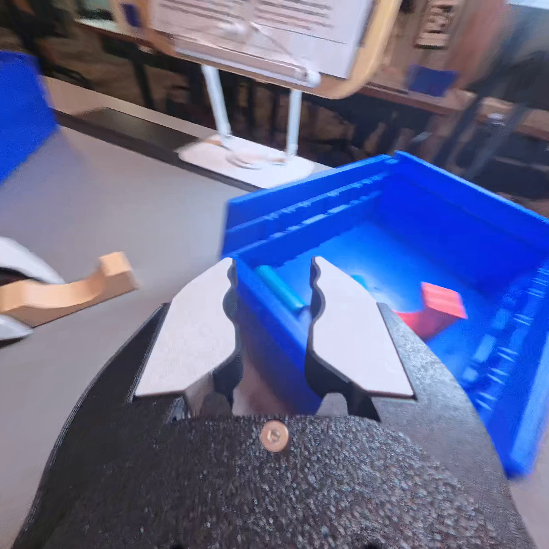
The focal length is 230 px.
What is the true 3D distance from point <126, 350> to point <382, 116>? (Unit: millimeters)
1673mm

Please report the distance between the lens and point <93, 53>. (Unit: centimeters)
380.7cm

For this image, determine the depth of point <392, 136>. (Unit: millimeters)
1776mm

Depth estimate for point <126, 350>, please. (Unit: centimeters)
7.3cm

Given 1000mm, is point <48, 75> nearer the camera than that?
no

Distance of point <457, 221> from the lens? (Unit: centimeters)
29.4cm

